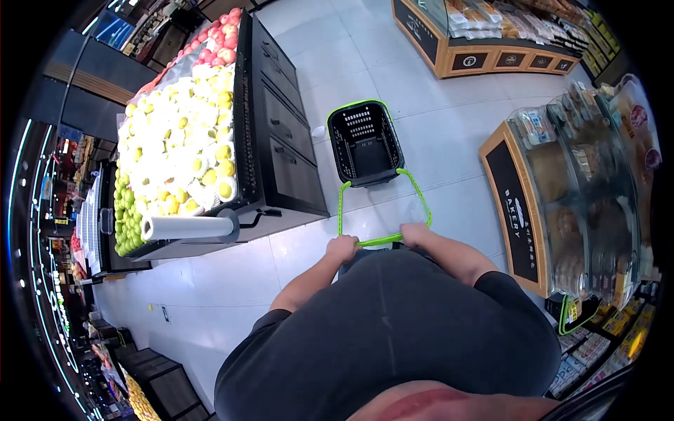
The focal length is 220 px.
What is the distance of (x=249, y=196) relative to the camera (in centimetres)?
74.7

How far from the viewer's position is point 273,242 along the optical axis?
5.680ft

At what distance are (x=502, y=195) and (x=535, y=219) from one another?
36.2 cm

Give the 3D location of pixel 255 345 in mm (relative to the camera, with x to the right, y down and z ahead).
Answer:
(-103, 157, 217)

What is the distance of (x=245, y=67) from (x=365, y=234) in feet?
4.400

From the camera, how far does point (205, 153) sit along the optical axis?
2.246 ft

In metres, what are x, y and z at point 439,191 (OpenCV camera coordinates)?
(0.613, -0.162, 1.205)

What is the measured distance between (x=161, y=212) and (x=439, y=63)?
205.9cm

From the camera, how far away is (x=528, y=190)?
78.0 cm

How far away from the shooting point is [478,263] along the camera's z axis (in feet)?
1.196

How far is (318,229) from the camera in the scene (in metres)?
1.632

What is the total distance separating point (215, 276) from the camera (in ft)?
6.188

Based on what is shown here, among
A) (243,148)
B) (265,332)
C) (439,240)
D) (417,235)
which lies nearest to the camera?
(265,332)

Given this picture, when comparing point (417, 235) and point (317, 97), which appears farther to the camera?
point (317, 97)

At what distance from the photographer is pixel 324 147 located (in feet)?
5.258

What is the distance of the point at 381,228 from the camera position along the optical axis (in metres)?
1.539

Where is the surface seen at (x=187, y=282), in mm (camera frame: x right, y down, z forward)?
(-1824, 785, 2043)

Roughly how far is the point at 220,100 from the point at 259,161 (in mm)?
340

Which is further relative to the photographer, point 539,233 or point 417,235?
point 539,233

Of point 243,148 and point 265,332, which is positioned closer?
point 265,332

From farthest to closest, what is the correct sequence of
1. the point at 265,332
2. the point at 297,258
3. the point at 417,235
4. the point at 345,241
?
the point at 297,258 → the point at 345,241 → the point at 417,235 → the point at 265,332

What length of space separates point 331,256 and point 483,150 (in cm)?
135.7

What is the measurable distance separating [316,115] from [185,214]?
4.440 feet
